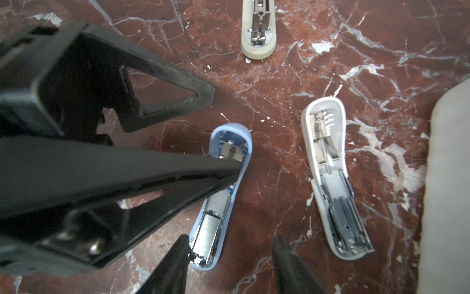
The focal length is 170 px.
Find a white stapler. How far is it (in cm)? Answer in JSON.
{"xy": [333, 183], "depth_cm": 12.6}
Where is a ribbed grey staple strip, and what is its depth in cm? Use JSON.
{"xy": [210, 226], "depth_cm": 12.9}
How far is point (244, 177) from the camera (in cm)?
14.8
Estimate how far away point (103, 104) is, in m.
0.114
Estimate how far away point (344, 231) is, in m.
0.121
